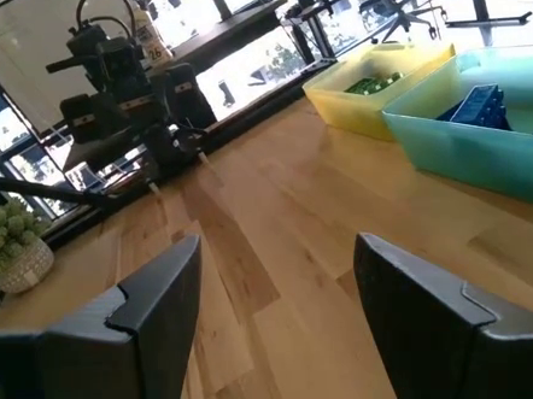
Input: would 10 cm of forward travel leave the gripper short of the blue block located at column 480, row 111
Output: yes
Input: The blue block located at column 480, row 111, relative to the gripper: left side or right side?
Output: right
